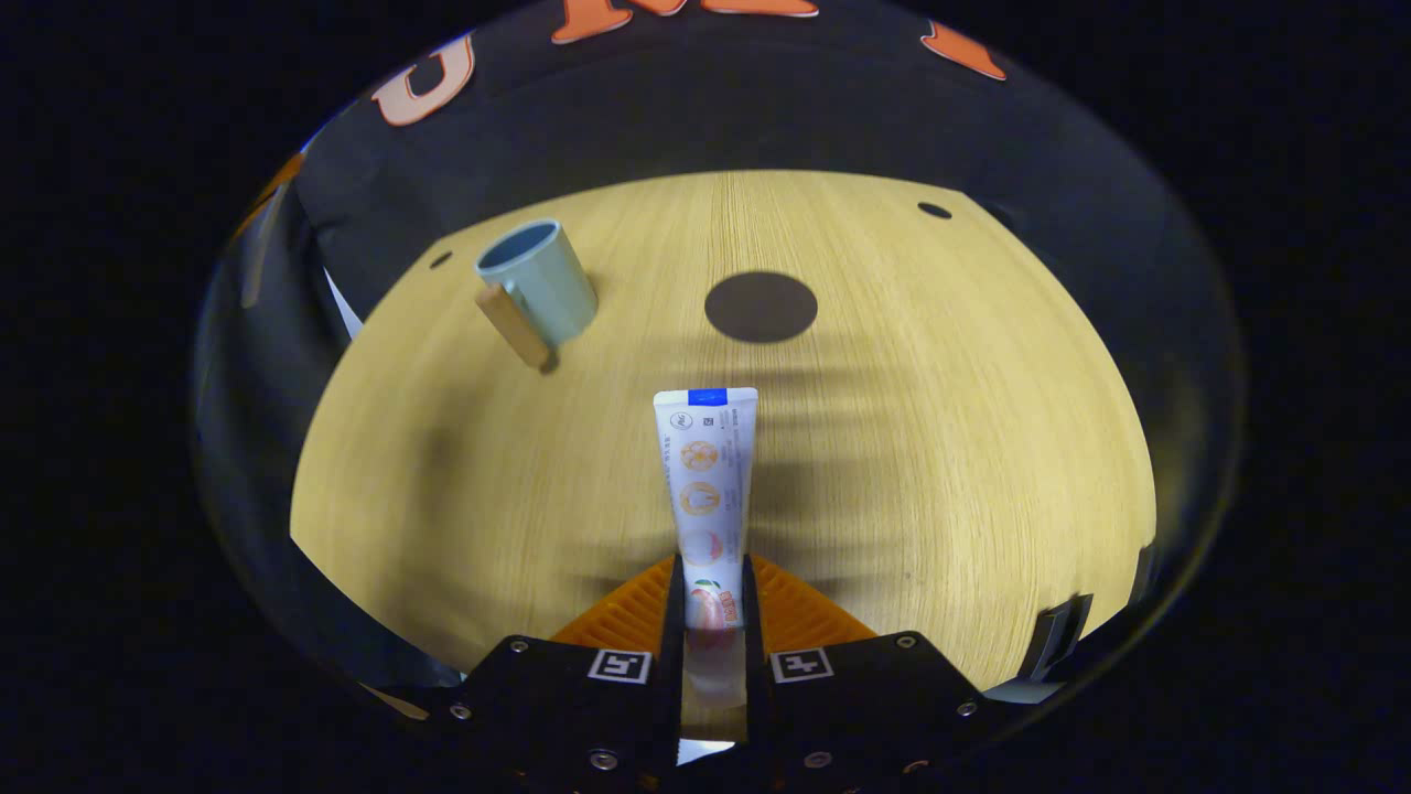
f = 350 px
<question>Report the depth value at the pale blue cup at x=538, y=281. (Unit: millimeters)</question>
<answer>Maybe 214 mm.</answer>
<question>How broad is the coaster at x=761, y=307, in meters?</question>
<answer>Around 0.089 m, I'd say.</answer>
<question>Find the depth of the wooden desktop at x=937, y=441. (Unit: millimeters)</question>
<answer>Approximately 186 mm.</answer>
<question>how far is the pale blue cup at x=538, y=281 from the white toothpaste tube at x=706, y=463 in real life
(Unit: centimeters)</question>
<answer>Around 19.9 cm, point to point.</answer>
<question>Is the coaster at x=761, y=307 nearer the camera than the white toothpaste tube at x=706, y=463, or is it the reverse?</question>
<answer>That's the white toothpaste tube.</answer>
